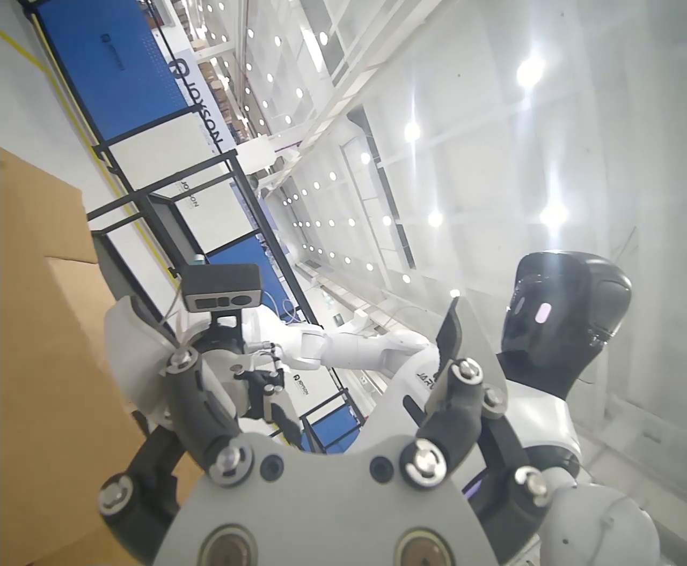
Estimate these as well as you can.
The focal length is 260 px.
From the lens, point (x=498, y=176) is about four hundred seven centimetres away.
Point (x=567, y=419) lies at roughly thirty-eight centimetres from the camera.
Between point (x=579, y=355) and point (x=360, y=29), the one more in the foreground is point (x=579, y=355).
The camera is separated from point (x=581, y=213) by three hundred forty-five centimetres.
